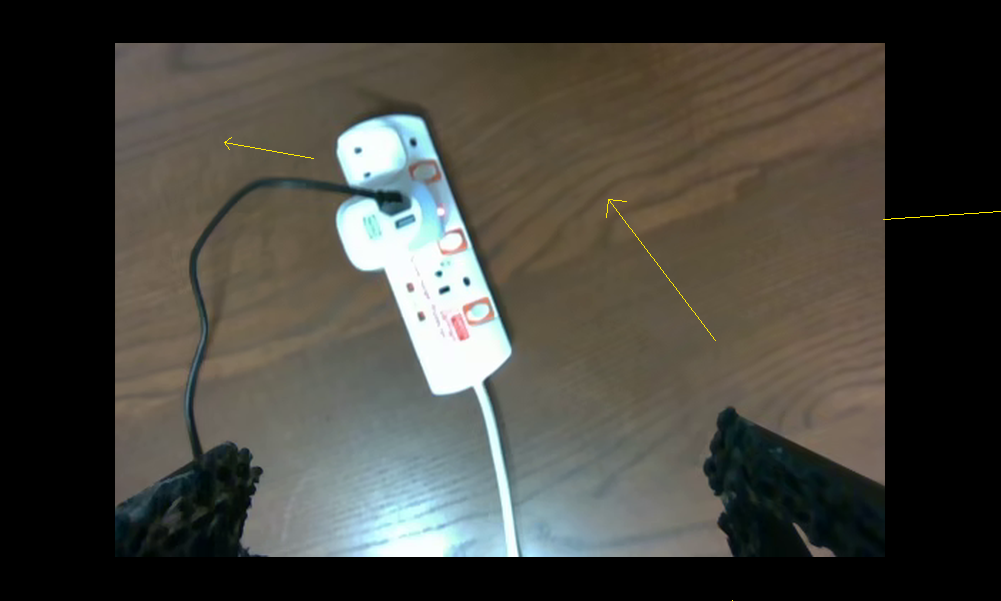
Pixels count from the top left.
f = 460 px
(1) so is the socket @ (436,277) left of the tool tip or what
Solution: Yes.
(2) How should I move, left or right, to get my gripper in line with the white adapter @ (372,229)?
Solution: Left.
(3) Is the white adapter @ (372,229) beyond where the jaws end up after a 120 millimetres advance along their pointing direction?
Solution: Yes.
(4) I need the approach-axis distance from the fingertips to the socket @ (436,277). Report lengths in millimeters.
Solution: 237 millimetres.
